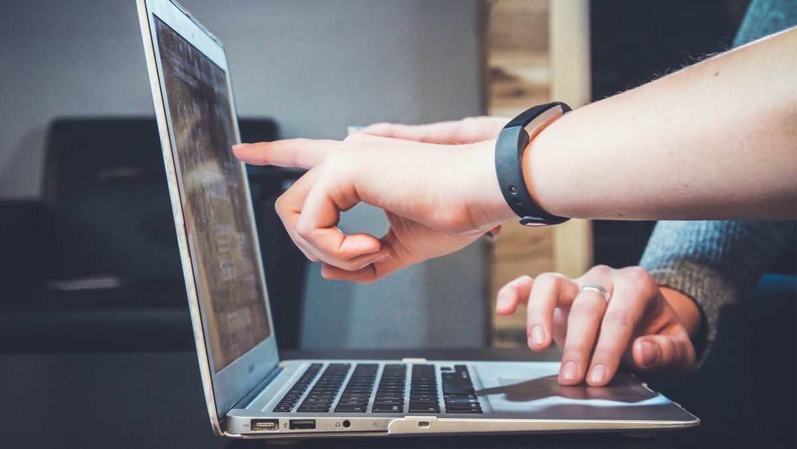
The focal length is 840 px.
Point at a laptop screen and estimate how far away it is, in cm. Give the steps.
Location: (212, 199)
Opposite edges: (167, 24), (240, 353)
Span in the image = sqrt((240 - 167)**2 + (353 - 24)**2) = 337 px
Real span ~ 18.2 cm
Depth = focal length * real span / span in the image = 840 * 18.2 / 337 = 45.4 cm
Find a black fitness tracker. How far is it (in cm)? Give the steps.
Location: (515, 165)
Opposite edges: (521, 223), (529, 110)
Span in the image = sqrt((529 - 521)**2 + (223 - 110)**2) = 113 px
Real span ~ 5.5 cm
Depth = focal length * real span / span in the image = 840 * 5.5 / 113 = 40.9 cm
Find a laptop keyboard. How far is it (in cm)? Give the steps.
Location: (383, 392)
Opposite edges: (287, 390), (473, 389)
Span in the image = sqrt((473 - 287)**2 + (390 - 389)**2) = 186 px
Real span ~ 9.5 cm
Depth = focal length * real span / span in the image = 840 * 9.5 / 186 = 42.9 cm
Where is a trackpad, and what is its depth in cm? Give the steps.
Location: (568, 392)
Opposite edges: (490, 397), (654, 396)
Span in the image = sqrt((654 - 490)**2 + (397 - 396)**2) = 164 px
Real span ~ 8.5 cm
Depth = focal length * real span / span in the image = 840 * 8.5 / 164 = 43.5 cm
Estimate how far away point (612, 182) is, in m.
0.38
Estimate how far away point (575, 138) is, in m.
0.39
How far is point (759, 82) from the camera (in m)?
0.33
